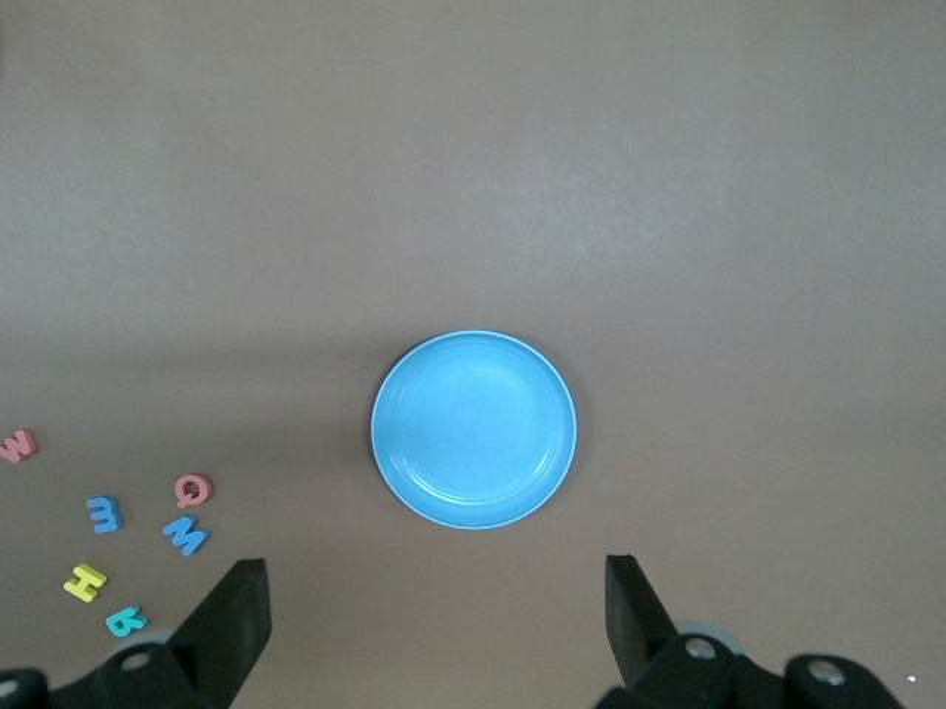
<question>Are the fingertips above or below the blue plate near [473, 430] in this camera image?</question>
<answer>The fingertips appear below the blue plate near [473, 430] in the camera image.</answer>
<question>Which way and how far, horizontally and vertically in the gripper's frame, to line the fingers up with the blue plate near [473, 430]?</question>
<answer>Shift 12mm right and 61mm down.</answer>
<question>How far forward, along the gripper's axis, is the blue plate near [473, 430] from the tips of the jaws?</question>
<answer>Close to 403mm.</answer>
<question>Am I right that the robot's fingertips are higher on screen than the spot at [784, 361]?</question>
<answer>No.</answer>
